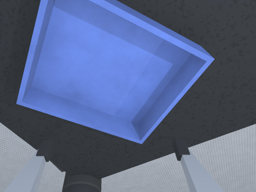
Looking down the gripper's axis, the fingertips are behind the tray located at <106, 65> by 14.0cm.
